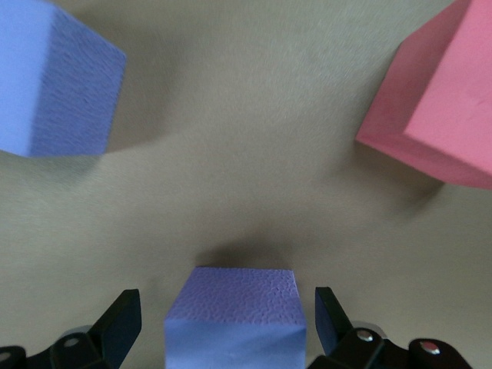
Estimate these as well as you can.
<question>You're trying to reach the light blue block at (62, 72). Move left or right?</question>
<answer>Looks like left.</answer>
